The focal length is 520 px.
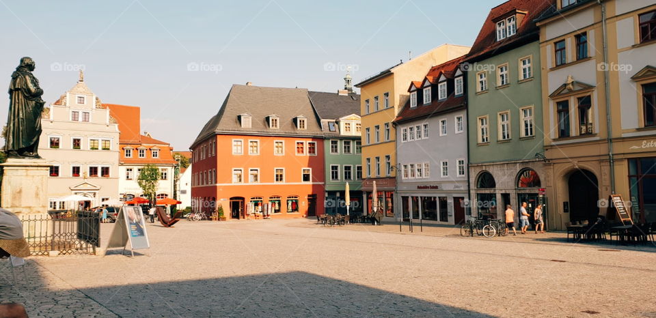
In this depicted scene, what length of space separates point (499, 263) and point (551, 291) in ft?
15.1

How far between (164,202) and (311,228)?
20.9 meters

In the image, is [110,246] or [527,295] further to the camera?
[110,246]

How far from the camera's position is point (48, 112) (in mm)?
61312

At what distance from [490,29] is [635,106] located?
13.6m

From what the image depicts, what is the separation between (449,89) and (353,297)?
30.9m

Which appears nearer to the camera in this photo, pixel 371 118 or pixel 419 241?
pixel 419 241

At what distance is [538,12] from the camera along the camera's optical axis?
3033 centimetres

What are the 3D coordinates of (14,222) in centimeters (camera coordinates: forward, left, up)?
(852, 515, -105)

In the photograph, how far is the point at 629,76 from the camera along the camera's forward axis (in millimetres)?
23797

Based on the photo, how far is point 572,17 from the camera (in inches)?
1050

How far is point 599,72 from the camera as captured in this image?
2509 centimetres

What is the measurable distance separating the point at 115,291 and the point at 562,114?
24231 mm

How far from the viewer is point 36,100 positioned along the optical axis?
16516 millimetres

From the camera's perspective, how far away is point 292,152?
5906cm

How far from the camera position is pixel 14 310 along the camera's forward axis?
3.75 meters

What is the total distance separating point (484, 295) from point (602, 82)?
19602mm

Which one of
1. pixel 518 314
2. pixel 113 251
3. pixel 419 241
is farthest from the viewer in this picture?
pixel 419 241

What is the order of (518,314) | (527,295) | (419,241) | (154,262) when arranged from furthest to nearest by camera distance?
1. (419,241)
2. (154,262)
3. (527,295)
4. (518,314)

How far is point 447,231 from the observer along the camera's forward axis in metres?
29.5

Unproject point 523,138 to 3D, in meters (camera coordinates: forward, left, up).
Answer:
(29.83, -11.21, 1.20)

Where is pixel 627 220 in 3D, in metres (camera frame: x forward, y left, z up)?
(20.34, -11.74, -2.42)
